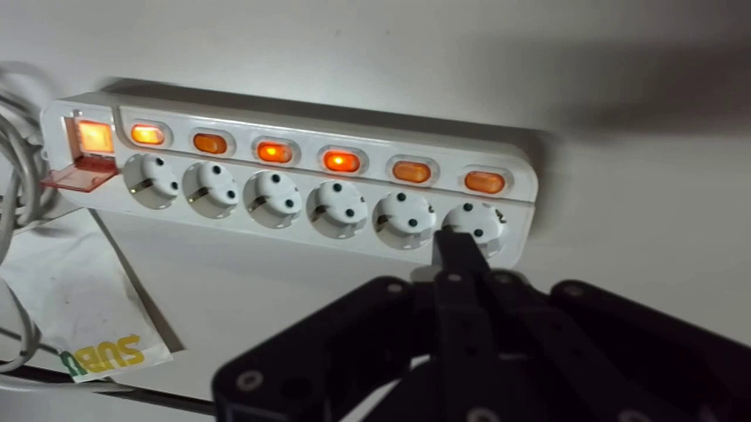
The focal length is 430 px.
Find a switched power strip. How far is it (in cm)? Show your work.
Location: (314, 182)
Edge pixels: (44, 150), (533, 211)
Span in the image = √((533 − 44)² + (211 − 150)²) = 493 px
Physical span ≈ 31.5 cm
Depth = focal length × physical span / span in the image = 430 × 31.5 / 493 = 27.5 cm
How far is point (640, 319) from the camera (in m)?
0.108
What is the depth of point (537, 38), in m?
0.240
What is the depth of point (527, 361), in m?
0.096
